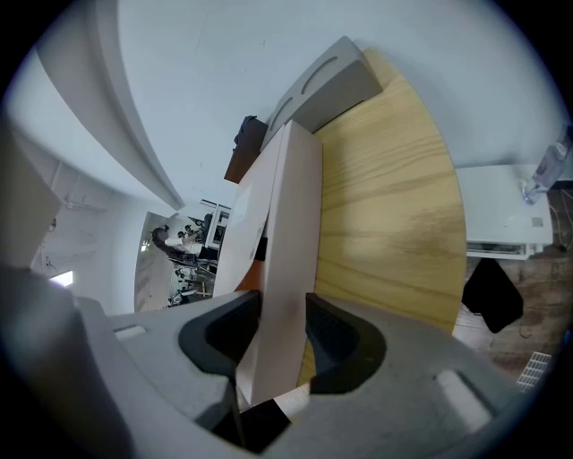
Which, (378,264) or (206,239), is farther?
(206,239)

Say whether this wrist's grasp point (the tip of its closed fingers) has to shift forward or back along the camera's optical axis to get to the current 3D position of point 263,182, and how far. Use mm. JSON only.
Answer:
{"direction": "forward", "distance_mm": 26}

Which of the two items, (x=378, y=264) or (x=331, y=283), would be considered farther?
(x=331, y=283)

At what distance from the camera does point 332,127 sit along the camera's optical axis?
0.508ft

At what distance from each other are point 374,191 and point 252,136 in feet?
1.105

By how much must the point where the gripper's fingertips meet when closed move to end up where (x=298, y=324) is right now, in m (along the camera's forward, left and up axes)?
(0.001, -0.020, -0.035)

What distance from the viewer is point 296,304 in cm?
10.9

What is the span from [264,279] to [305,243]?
0.048 m

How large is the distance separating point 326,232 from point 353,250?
0.035 m

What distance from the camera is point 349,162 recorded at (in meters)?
0.123

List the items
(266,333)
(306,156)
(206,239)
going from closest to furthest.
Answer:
(266,333) < (306,156) < (206,239)

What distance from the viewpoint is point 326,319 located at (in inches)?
2.66

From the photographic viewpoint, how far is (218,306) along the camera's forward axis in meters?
0.063

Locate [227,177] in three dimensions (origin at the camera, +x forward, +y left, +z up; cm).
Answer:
(43.9, 19.8, 17.7)

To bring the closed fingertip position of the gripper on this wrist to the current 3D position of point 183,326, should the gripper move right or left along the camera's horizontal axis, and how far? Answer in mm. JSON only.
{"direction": "left", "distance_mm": 34}

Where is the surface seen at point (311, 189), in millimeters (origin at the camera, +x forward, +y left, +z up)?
(131, -27, 38)

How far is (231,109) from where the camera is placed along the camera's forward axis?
33.4 cm

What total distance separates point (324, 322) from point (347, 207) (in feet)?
0.314

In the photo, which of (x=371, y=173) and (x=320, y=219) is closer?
(x=371, y=173)

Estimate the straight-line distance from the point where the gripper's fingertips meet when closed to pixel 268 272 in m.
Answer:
0.019

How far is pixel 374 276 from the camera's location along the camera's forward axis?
8.4 centimetres

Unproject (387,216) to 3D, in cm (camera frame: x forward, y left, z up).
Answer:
(8.5, -7.6, 0.8)

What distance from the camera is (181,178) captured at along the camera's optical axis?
102.1cm

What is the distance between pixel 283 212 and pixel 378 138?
4.54 inches

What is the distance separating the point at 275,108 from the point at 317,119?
247mm

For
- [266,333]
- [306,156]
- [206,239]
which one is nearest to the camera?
[266,333]

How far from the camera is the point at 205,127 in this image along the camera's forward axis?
421 millimetres
